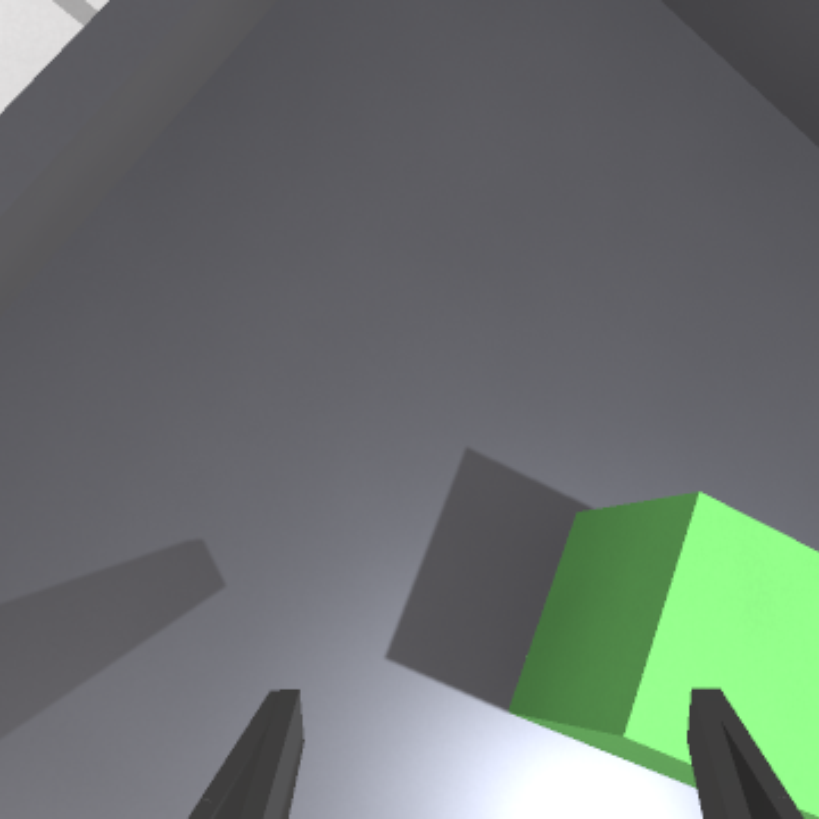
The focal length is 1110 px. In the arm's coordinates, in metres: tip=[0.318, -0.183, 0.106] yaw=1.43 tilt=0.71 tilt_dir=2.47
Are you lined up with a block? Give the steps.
Block: pixel (792, 669)
Where the gripper would land if lowered vertically: (339, 680)
Offset right in the picture: about 0.058 m
Offset up in the picture: about 0.002 m
Picture right, in the arm's axes = (cos(yaw), sin(yaw)) = (cos(1.43), sin(1.43)) = (0.140, 0.990)
Picture up, in the arm's axes = (-sin(yaw), cos(yaw)) = (-0.990, 0.140)
Move = offset right * picture right + offset up * picture up = 0.058 * (0.140, 0.990) + 0.002 * (-0.990, 0.140) = (0.006, 0.058) m
New position = tip + move = (0.318, -0.183) + (0.006, 0.058) = (0.324, -0.125) m
Distance to move = sqrt(0.006^2 + 0.058^2) = 0.058 m
Lined up (within 0.02 m)? 0.058 >= 0.02, so no
